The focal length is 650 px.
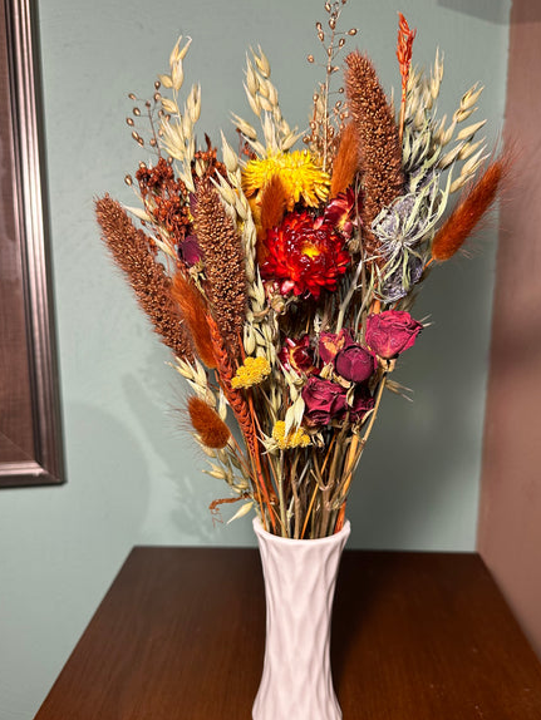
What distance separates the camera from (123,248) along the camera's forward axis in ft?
1.98

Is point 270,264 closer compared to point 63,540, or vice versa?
point 270,264

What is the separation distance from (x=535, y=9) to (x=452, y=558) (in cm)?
87

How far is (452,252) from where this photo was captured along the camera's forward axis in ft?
1.99

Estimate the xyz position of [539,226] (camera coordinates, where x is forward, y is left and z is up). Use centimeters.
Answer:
(92, -38, 19)

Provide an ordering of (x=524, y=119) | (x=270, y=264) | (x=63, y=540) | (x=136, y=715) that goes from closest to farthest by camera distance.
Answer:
(x=270, y=264)
(x=136, y=715)
(x=524, y=119)
(x=63, y=540)

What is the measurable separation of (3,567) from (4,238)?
57 centimetres

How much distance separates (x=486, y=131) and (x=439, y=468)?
0.56 m

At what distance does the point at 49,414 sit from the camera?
1089 mm

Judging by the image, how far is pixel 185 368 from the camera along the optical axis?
0.64 metres

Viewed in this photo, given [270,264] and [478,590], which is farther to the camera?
[478,590]

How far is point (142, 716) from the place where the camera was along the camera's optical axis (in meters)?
0.74

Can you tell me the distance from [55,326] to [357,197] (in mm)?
658

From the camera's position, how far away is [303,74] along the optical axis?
1025 mm

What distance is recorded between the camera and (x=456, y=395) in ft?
3.61

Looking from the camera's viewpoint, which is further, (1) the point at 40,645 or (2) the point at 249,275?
(1) the point at 40,645

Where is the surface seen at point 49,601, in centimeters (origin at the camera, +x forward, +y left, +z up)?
(116, 40, -44)

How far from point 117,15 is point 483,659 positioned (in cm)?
107

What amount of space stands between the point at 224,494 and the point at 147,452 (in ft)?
0.50

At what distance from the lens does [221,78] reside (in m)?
1.03

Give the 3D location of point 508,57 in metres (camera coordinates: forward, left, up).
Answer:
(1.01, -0.37, 0.47)

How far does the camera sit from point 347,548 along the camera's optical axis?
3.78 ft

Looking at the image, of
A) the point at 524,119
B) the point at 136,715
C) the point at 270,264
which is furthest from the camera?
the point at 524,119
